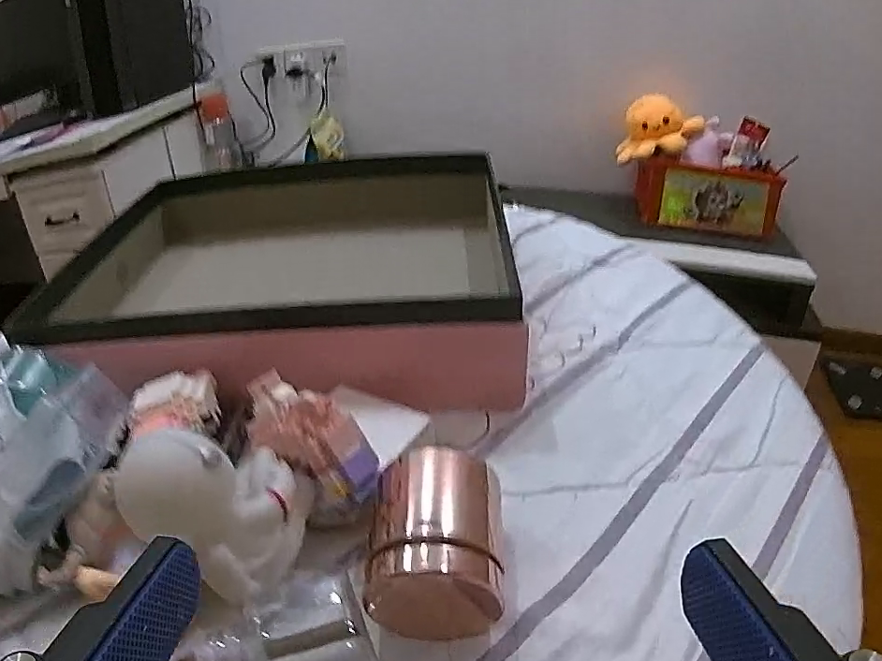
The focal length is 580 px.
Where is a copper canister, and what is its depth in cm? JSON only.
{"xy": [434, 543], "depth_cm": 17.3}
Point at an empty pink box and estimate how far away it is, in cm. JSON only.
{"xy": [299, 354], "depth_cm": 25.8}
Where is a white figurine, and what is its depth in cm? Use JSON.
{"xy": [210, 499], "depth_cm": 17.4}
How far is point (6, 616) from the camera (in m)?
0.17
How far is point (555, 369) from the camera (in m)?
0.29
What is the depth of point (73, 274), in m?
0.32
